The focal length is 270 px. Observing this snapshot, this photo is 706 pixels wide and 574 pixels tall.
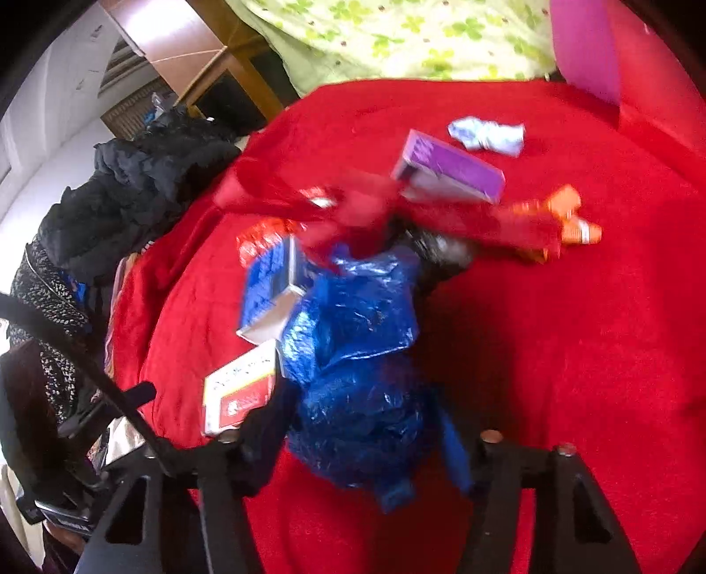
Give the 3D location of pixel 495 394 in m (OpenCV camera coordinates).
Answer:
(0.070, 0.042, 0.120)

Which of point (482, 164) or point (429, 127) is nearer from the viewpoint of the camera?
point (482, 164)

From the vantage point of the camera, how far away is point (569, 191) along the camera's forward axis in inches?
5.06

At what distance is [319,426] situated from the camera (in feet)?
0.32

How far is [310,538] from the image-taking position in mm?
118

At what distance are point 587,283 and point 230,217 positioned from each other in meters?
0.56

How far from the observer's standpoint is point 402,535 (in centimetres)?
10.0

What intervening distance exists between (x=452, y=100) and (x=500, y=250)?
392mm

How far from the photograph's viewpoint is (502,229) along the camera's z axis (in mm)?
111

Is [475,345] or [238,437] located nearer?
[238,437]

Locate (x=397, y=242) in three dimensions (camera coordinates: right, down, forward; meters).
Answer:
(0.020, -0.035, 0.132)

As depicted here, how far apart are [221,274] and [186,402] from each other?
7.19 inches

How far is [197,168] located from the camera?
510mm

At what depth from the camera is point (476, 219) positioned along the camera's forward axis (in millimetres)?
110

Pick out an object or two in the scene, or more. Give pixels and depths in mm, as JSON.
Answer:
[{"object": "crumpled blue plastic bag", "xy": [358, 353], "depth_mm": 102}, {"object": "purple box", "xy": [450, 168], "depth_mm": 94}]

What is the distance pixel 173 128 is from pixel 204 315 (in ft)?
3.02

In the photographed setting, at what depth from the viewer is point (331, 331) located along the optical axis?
10.9cm

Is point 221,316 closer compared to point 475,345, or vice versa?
point 475,345
